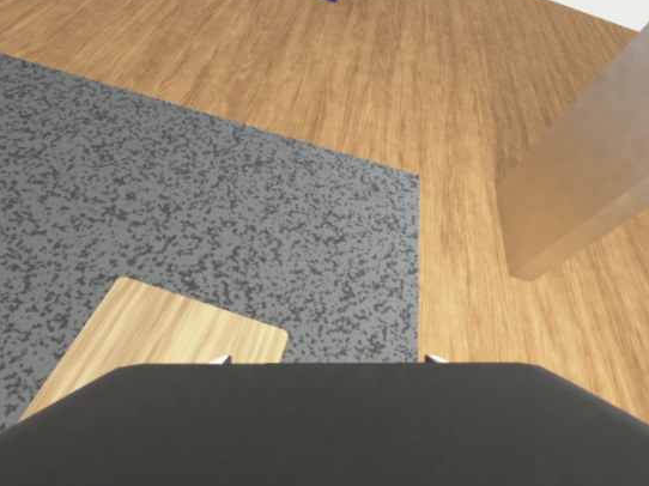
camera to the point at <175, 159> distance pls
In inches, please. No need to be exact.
22in

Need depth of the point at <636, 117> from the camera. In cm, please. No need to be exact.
110cm

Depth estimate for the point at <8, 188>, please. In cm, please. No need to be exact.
47cm

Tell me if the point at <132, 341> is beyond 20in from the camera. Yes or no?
no

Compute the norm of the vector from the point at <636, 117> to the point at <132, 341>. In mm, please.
1469mm

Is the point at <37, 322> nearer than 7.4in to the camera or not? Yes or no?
no

